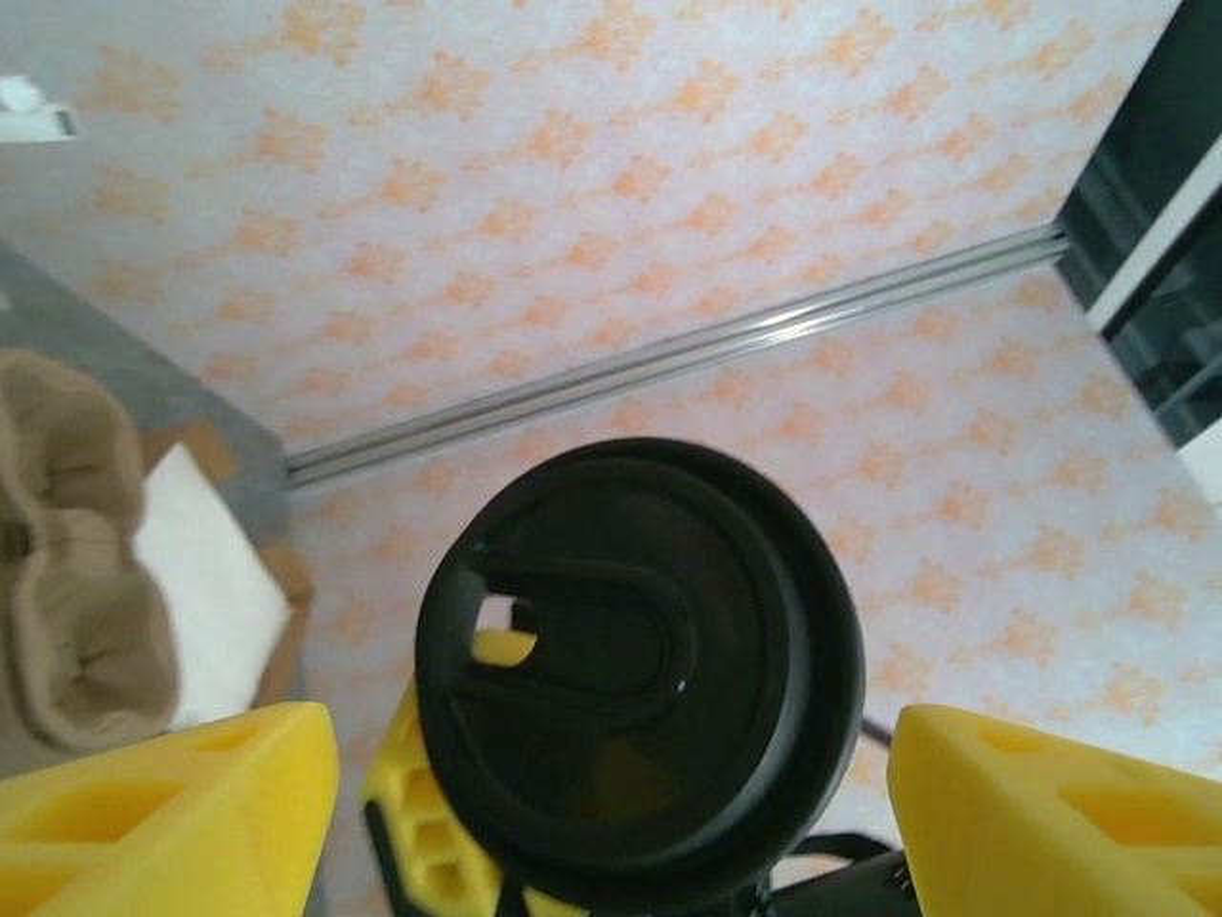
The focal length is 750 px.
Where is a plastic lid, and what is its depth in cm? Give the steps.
Location: (638, 765)
Opposite edges: (417, 675), (860, 675)
Size in the image = 860 − 417 = 443 px
True size ≈ 8.2 cm
Depth = focal length × true size / size in the image = 750 × 8.2 / 443 = 13.9 cm
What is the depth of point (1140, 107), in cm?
247.2
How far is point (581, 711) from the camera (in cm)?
13.8
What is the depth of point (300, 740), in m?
0.085
